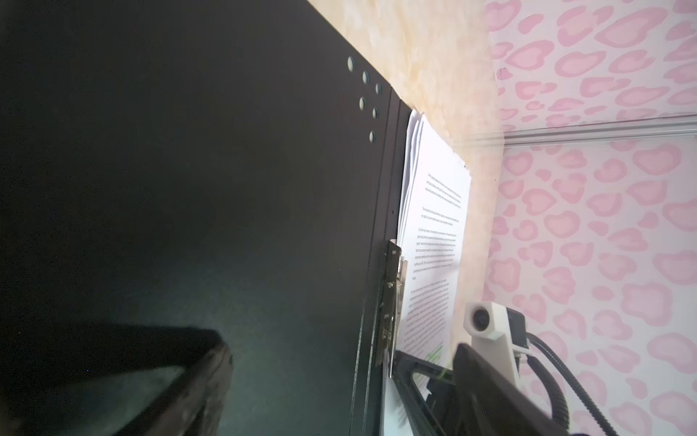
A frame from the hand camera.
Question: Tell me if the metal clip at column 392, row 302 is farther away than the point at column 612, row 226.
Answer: no

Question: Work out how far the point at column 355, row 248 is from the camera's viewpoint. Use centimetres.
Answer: Its depth is about 15.9 centimetres.

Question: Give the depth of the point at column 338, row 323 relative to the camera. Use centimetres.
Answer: 15.3 centimetres, roughly.

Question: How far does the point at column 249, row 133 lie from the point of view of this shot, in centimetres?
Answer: Maybe 9.6 centimetres.

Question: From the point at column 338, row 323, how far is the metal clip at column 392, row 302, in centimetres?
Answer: Roughly 6.2 centimetres.

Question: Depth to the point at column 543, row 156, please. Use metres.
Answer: The camera is 0.699 metres from the point at column 543, row 156.

